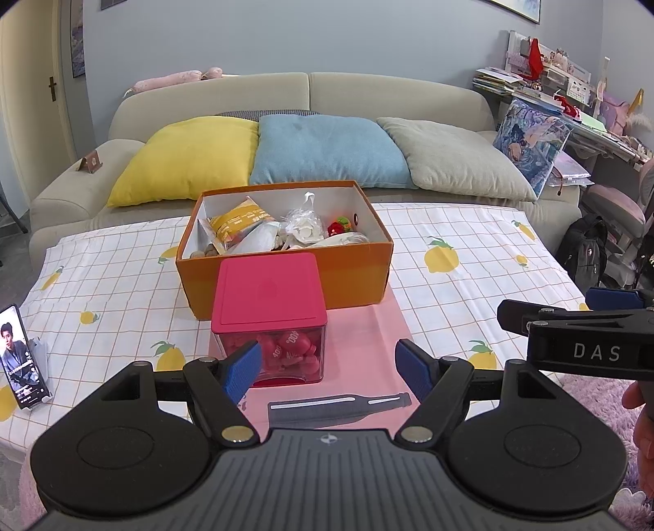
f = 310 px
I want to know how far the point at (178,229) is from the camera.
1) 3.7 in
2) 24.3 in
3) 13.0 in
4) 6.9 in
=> 2)
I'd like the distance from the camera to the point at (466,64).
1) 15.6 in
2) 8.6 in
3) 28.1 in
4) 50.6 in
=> 4)
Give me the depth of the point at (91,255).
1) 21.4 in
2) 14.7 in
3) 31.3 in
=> 1)
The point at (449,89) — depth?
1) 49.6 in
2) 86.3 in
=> 1)
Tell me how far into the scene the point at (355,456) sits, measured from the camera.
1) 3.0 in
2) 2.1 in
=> 2)
